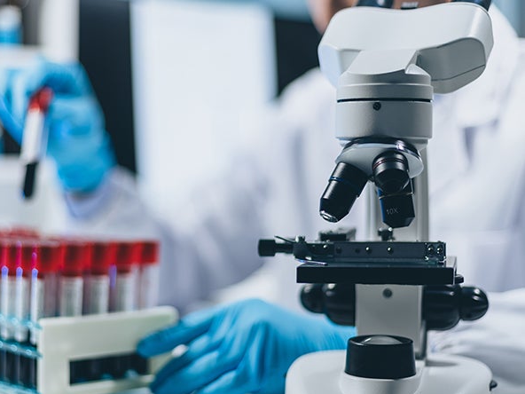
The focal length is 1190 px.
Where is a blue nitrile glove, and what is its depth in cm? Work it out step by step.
Location: (237, 350)
Endpoints: (141, 354), (352, 327)
Size in pixels = sqrt((352 - 141)^2 + (354 - 327)^2) = 213 px
Physical size ≈ 16.2 cm
Depth = focal length * physical size / size in pixels = 1190 * 16.2 / 213 = 90.5 cm
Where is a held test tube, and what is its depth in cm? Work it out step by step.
Location: (35, 137)
Endpoints: (26, 198), (43, 87)
Size in pixels = sqrt((43 - 26)^2 + (198 - 87)^2) = 112 px
Physical size ≈ 10.1 cm
Depth = focal length * physical size / size in pixels = 1190 * 10.1 / 112 = 107.3 cm
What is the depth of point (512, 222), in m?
1.125
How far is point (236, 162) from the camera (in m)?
1.483
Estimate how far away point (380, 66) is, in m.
0.788
